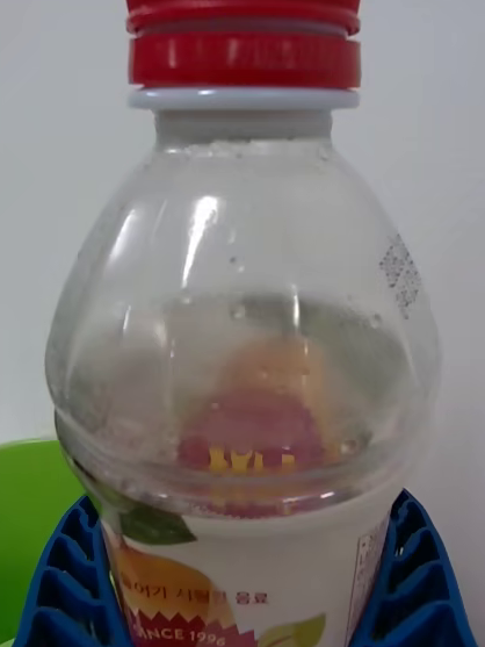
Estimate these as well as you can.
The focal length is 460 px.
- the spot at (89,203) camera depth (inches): 14.4
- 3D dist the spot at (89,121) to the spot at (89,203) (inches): 2.4
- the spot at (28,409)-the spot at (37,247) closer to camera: spot at (37,247)
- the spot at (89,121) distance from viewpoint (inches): 13.3
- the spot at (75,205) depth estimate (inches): 14.7
